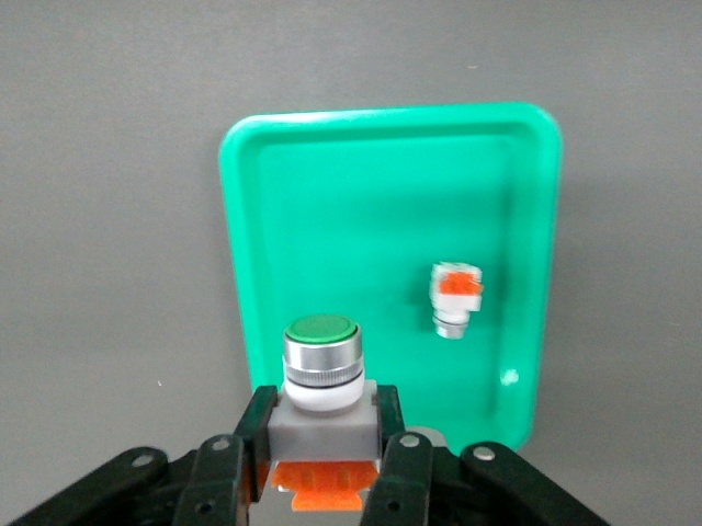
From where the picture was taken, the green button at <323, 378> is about 0.143 metres away.
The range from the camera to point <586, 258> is 0.381 metres.
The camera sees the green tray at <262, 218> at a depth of 0.372 metres.
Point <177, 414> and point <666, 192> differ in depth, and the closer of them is point <666, 192>.
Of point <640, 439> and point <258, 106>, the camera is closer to point <258, 106>.
